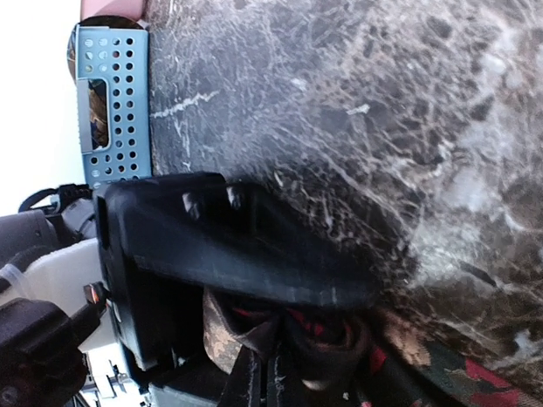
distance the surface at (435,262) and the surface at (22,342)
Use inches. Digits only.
4.7
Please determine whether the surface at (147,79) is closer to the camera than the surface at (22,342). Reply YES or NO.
NO
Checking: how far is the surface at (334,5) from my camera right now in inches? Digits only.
3.1
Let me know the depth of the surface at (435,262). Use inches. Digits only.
2.7
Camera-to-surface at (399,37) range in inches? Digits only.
2.6
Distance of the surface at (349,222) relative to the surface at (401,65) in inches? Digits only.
2.0
